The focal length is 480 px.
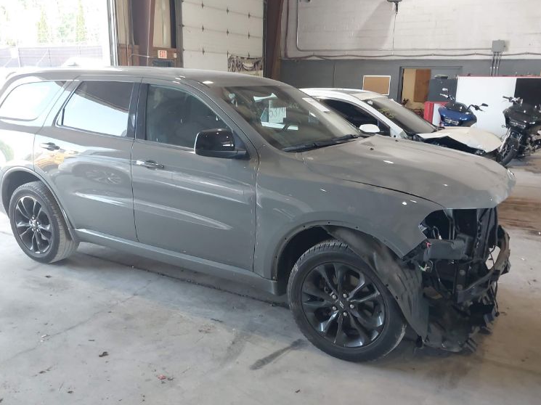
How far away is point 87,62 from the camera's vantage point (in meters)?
10.3

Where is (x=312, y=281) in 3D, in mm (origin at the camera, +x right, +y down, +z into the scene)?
(251, 474, 2846)

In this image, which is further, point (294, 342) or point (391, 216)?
point (294, 342)

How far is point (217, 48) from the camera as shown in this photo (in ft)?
41.4

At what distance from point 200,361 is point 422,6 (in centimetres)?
1300

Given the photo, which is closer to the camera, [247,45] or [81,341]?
[81,341]

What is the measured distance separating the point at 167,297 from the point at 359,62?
39.9 ft

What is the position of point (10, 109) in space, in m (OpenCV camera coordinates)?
(-2.27, -0.81, 4.15)

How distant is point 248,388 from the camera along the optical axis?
101 inches

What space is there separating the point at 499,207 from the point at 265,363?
4657mm

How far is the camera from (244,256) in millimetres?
3048

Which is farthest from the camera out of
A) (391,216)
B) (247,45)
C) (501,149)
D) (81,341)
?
(247,45)

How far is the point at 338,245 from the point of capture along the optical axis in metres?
2.70

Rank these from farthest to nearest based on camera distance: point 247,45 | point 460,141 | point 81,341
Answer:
point 247,45 > point 460,141 > point 81,341

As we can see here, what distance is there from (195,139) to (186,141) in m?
0.18

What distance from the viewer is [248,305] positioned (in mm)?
3508

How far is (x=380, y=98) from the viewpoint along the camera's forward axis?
22.7 ft

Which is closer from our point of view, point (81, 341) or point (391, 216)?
point (391, 216)

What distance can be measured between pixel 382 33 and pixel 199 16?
535 cm

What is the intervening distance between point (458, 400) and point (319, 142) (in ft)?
5.68

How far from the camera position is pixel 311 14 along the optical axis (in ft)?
48.0

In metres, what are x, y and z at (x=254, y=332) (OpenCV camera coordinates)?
(-0.11, 0.85, 3.14)

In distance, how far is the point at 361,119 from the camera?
642 centimetres
